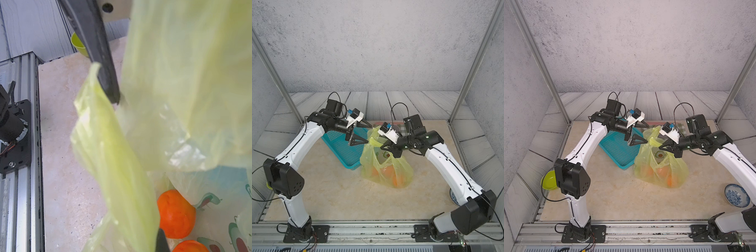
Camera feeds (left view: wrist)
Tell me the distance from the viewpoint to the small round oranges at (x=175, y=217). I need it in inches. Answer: 11.3 in
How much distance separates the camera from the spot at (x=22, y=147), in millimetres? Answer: 503 mm
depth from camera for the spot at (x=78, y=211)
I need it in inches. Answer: 16.1 in
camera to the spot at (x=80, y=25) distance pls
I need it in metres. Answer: 0.081 m
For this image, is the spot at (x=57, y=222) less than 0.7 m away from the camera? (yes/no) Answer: yes
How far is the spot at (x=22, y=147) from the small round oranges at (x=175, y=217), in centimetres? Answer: 40.1 cm
